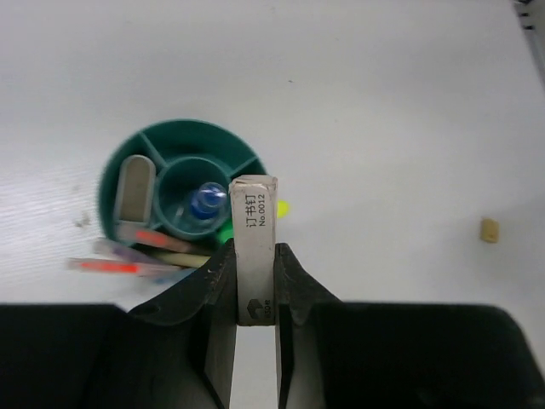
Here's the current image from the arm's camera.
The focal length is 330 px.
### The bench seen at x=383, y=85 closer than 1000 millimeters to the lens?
yep

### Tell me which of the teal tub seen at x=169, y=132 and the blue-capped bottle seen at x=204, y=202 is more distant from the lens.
the teal tub

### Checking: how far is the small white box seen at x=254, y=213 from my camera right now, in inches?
4.6 inches

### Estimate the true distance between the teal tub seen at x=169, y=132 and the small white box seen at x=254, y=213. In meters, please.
0.214 meters

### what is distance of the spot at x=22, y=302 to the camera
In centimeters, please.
30.9 centimeters

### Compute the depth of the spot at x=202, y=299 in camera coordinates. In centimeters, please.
8.2 centimeters

